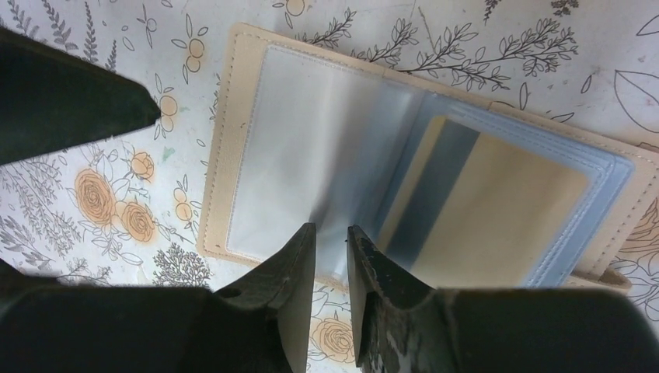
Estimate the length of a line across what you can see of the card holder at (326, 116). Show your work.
Actual size: about 17.9 cm
Opposite edges: (214, 137), (630, 230)
Size in the image = sqrt((630 - 214)^2 + (230 - 137)^2) = 426 px
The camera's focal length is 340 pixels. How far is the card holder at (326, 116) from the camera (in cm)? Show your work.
Depth = focal length * actual size / size in the image = 340 * 17.9 / 426 = 14.3 cm
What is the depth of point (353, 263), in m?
0.121
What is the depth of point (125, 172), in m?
0.208
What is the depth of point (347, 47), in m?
0.140
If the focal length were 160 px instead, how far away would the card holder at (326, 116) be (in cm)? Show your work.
Depth = focal length * actual size / size in the image = 160 * 17.9 / 426 = 6.7 cm
